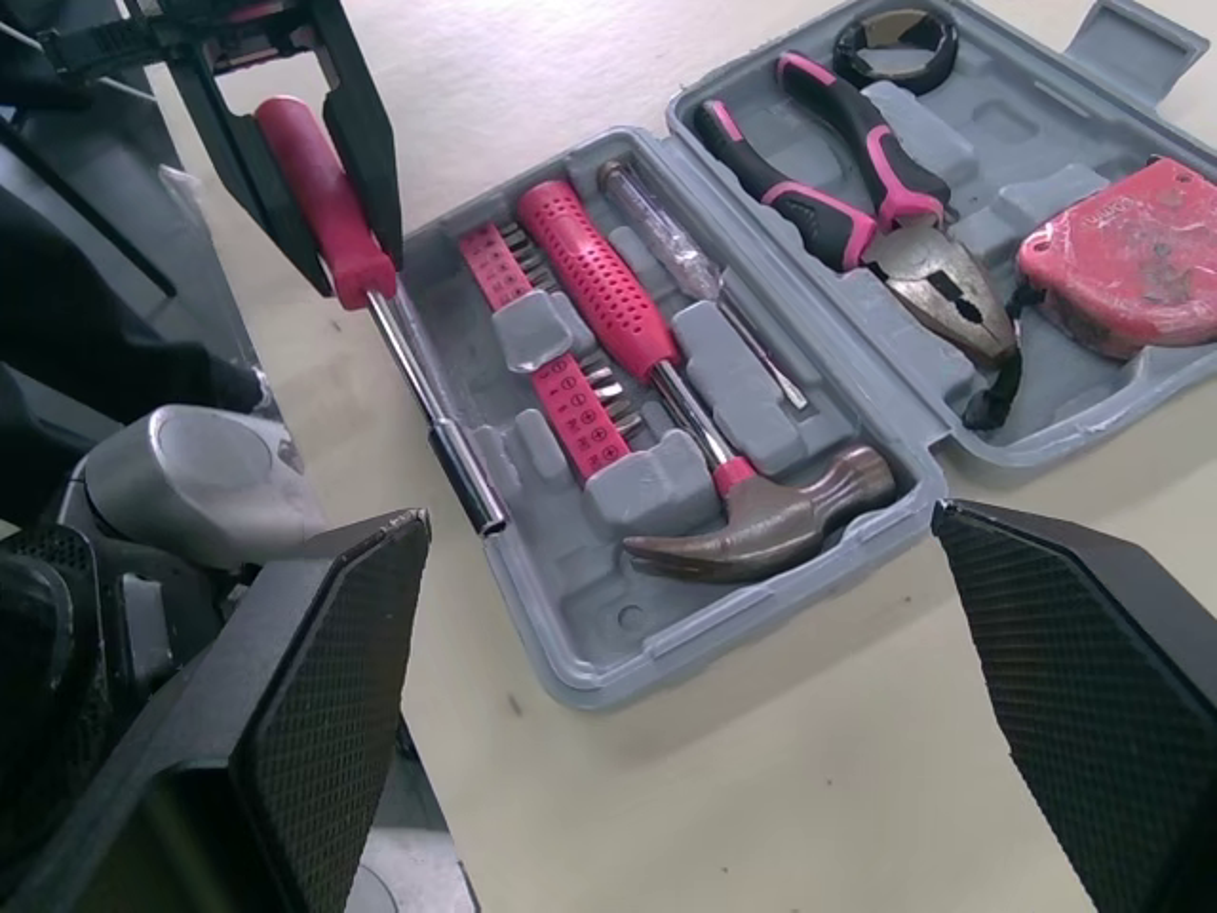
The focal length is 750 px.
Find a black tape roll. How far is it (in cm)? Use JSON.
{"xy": [898, 33], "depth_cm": 29.6}
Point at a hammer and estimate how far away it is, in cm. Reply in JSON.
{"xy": [609, 288], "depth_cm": 25.5}
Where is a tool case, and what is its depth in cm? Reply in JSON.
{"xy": [573, 657], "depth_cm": 19.6}
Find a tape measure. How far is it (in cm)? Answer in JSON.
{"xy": [1120, 255], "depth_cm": 21.1}
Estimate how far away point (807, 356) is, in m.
0.23
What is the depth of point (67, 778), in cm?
24.2
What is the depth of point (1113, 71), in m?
0.24
